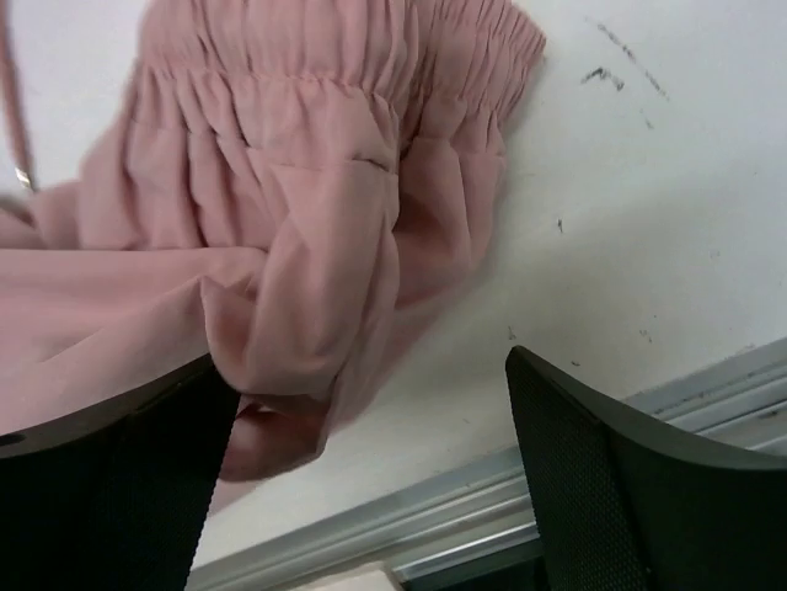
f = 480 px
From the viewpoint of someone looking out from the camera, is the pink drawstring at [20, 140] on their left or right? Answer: Left.
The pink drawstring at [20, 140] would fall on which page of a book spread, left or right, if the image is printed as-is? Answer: Left.
